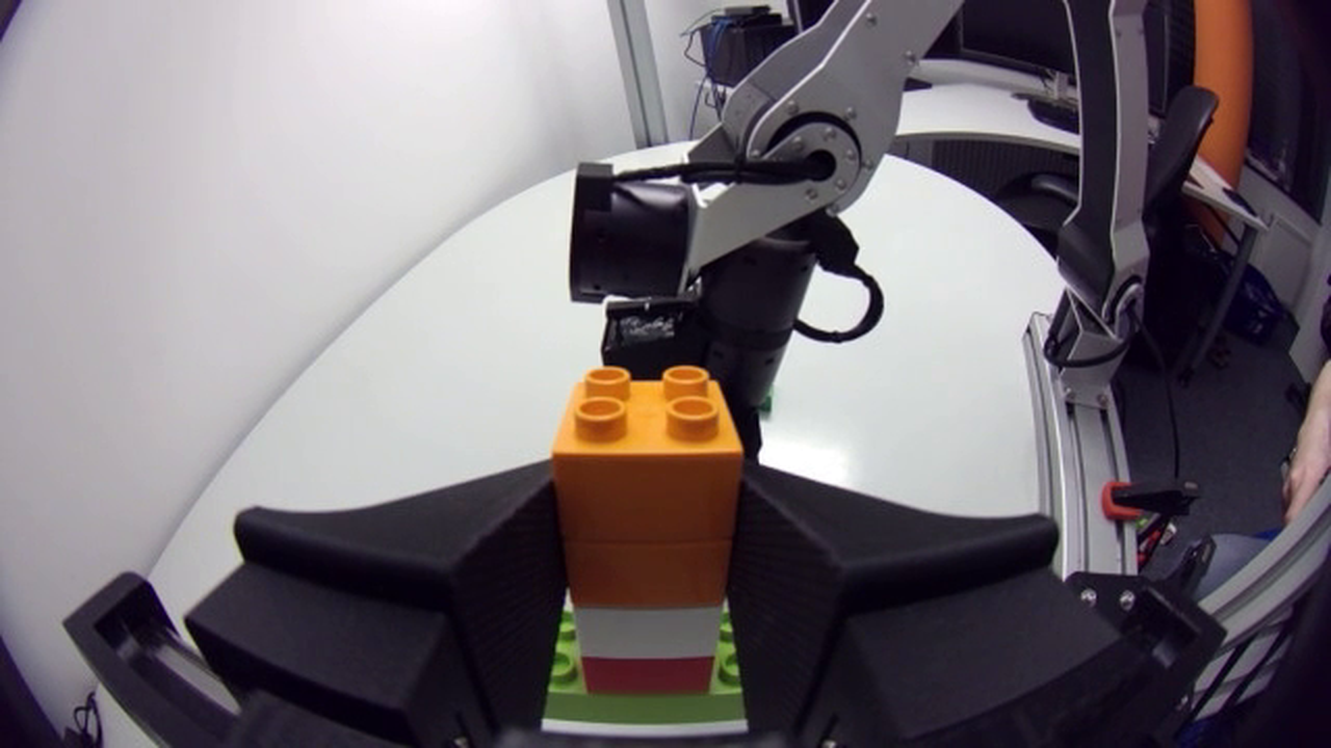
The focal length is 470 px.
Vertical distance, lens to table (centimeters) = 31.7
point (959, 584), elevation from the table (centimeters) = 26.6
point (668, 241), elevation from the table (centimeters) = 21.0
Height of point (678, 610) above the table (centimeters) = 21.0
